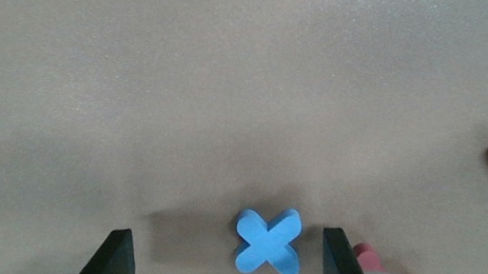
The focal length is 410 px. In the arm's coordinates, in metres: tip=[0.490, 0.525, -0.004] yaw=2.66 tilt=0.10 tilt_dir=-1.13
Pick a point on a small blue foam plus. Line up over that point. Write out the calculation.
Small blue foam plus: at (269, 241)
Where the gripper would land: (227, 242)
Error right in the picture: about 0.017 m
Error up in the picture: about 0.004 m
Picture right, in the arm's axes = (cos(yaw), sin(yaw)) = (cos(2.66), sin(2.66)) = (-0.886, 0.463)
Picture up, in the arm's axes = (-sin(yaw), cos(yaw)) = (-0.463, -0.886)
Move = error right * picture right + error up * picture up = 0.017 * (-0.886, 0.463) + 0.004 * (-0.463, -0.886) = (-0.017, 0.004) m
Goal = tip + move = (0.490, 0.525) + (-0.017, 0.004) = (0.473, 0.529) m
Length of the move = sqrt((-0.017)^2 + 0.004^2) = 0.017 m
Already lined up (within 0.02 m)? 0.017 < 0.02, so yes
